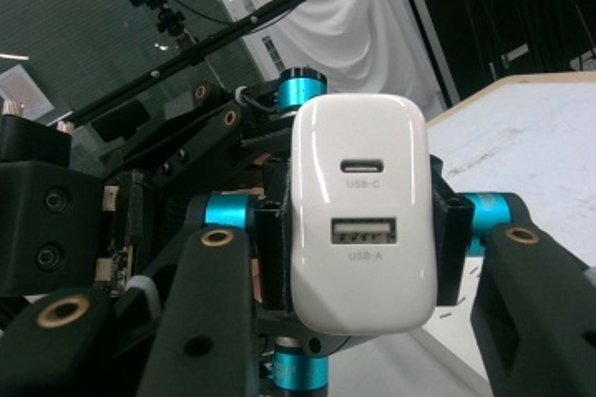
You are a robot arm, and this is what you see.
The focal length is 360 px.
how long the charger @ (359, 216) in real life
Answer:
roughly 5.6 cm
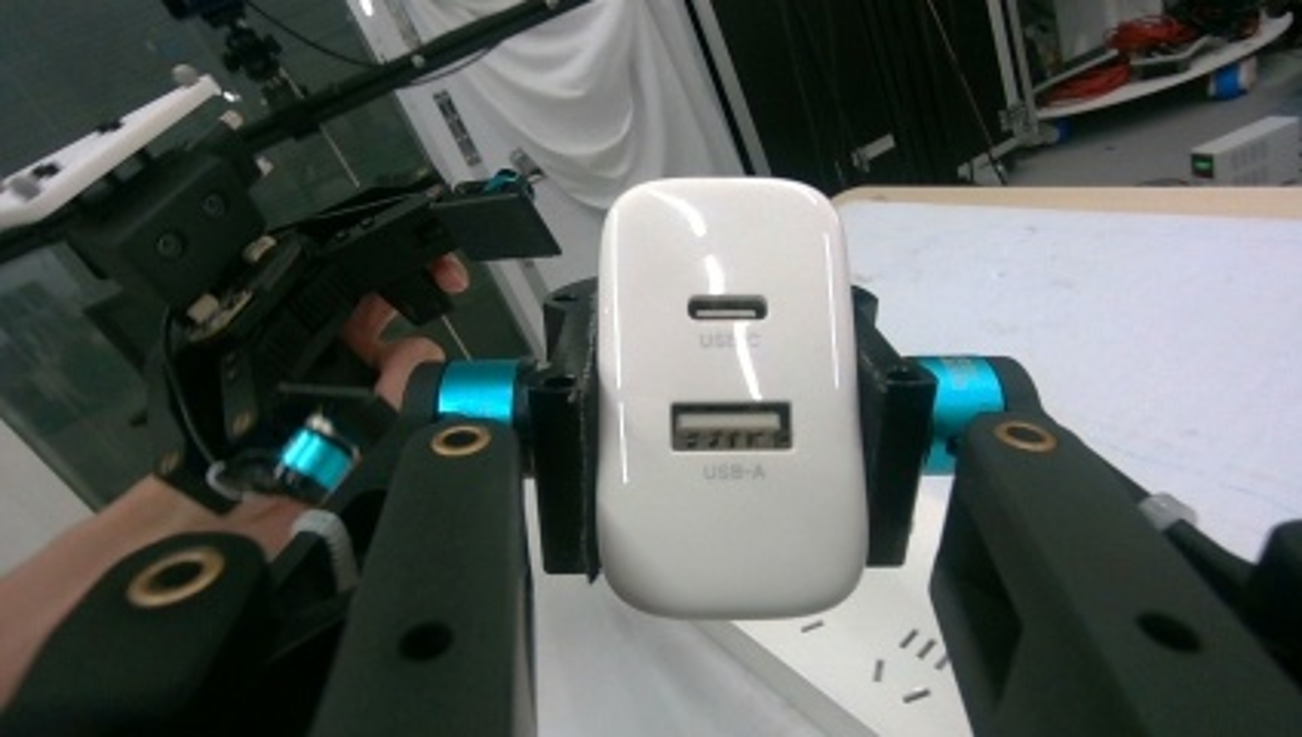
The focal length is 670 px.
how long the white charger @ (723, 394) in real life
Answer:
roughly 6.1 cm
